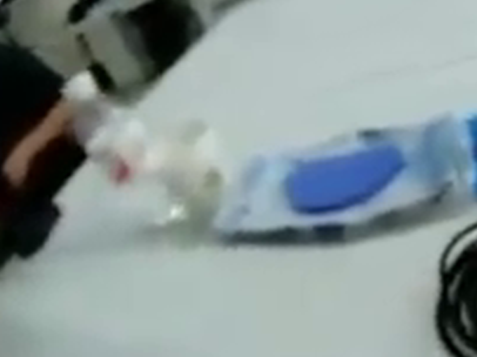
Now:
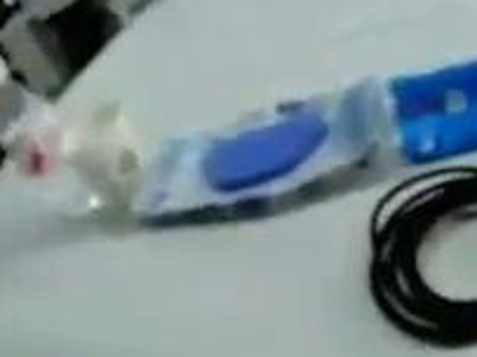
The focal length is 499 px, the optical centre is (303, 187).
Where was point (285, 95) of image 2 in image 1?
[366, 121]
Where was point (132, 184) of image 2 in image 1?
[214, 200]
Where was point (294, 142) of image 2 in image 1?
[373, 172]
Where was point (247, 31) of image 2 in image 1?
[330, 47]
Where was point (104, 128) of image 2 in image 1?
[190, 147]
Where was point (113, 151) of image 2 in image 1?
[199, 170]
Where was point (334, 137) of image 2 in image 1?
[411, 170]
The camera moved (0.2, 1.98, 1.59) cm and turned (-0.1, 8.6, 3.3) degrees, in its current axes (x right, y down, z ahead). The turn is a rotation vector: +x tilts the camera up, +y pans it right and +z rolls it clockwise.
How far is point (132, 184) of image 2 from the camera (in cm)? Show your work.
In image 1: (214, 200)
Lens distortion: too large to triangulate
Depth by eye ≈ 42.4 cm
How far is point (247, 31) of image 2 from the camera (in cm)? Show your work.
In image 1: (330, 47)
Lens distortion: too large to triangulate
Depth by eye ≈ 68.7 cm
